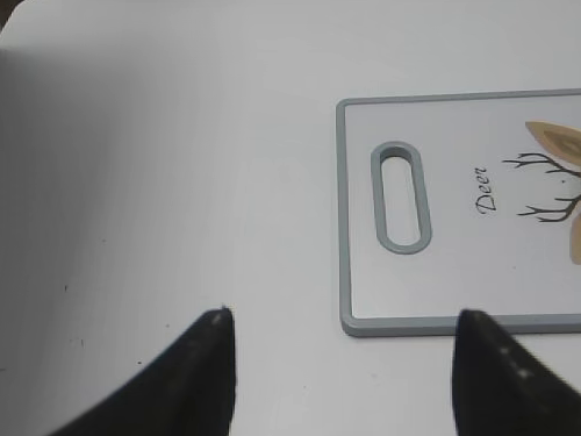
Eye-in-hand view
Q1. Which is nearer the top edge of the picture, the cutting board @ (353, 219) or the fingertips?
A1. the cutting board @ (353, 219)

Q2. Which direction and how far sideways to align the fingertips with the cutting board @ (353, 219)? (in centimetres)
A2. 1.1 to the right

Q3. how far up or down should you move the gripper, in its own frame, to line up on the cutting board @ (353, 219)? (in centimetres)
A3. 9.1 down

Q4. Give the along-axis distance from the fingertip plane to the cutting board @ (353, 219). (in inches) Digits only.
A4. 11.7

